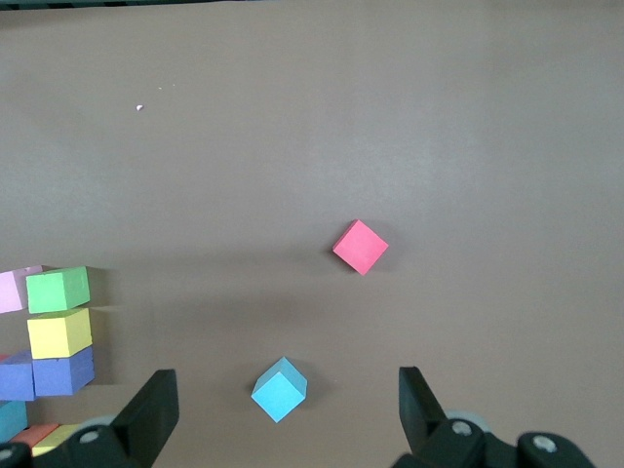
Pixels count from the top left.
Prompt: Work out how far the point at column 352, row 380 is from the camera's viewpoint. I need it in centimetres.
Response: 62.9

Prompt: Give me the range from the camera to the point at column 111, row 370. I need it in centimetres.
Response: 64.2

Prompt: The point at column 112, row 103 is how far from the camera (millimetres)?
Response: 610

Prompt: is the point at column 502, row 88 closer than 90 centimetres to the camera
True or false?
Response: true

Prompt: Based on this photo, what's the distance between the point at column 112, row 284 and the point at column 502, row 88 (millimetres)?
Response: 711

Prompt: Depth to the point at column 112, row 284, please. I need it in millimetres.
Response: 631

